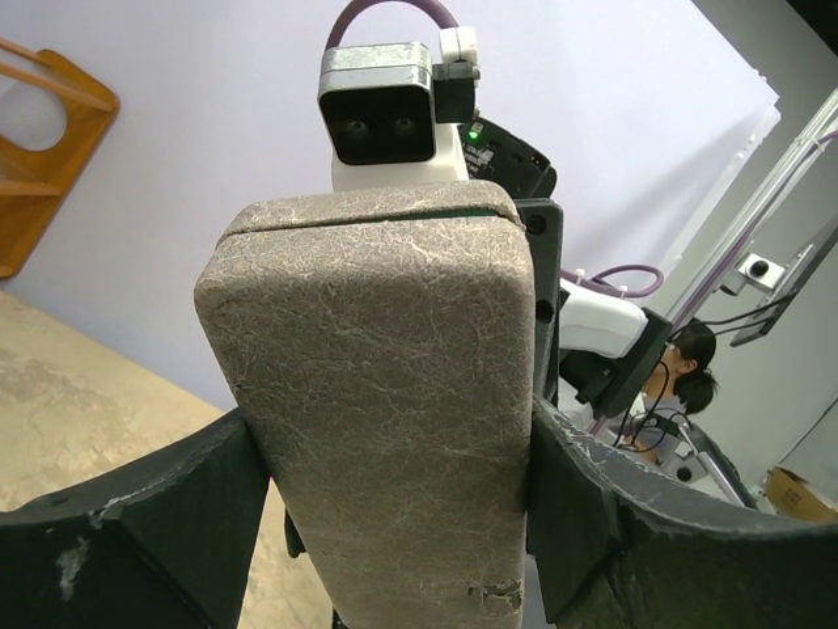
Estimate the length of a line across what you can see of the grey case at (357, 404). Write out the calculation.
Actual size: about 6.2 cm
Endpoints: (240, 404), (530, 404)
Size in pixels = 530 - 240 = 290 px
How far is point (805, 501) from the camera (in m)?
2.164
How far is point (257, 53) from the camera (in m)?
0.674
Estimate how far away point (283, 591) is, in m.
0.522
